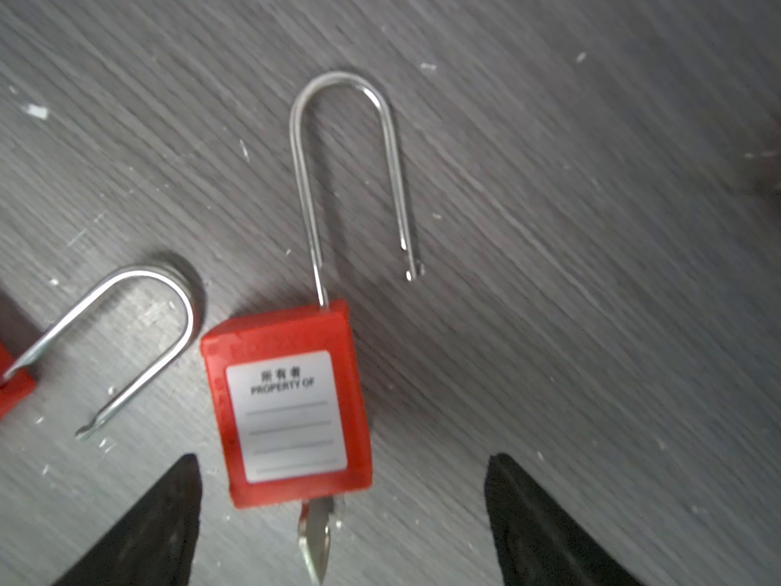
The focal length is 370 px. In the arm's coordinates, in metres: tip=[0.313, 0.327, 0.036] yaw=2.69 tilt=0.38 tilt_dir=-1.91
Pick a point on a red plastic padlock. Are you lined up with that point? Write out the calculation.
Red plastic padlock: pixel (294, 408)
Spot straight below the gripper: (345, 466)
Offset right in the picture ~ -0.013 m
Offset up in the picture ~ 0.015 m
Picture right, in the arm's axes = (cos(yaw), sin(yaw)) = (cos(2.69), sin(2.69)) = (-0.900, 0.436)
Picture up, in the arm's axes = (-sin(yaw), cos(yaw)) = (-0.436, -0.900)
Move = offset right * picture right + offset up * picture up = -0.013 * (-0.900, 0.436) + 0.015 * (-0.436, -0.900) = (0.005, -0.019) m
Target = tip + move = (0.313, 0.327) + (0.005, -0.019) = (0.318, 0.308) m
Length of the move = sqrt(0.005**2 + (-0.019)**2) = 0.01965 m
Lined up (within 0.02 m)? 0.01965 < 0.02, so yes
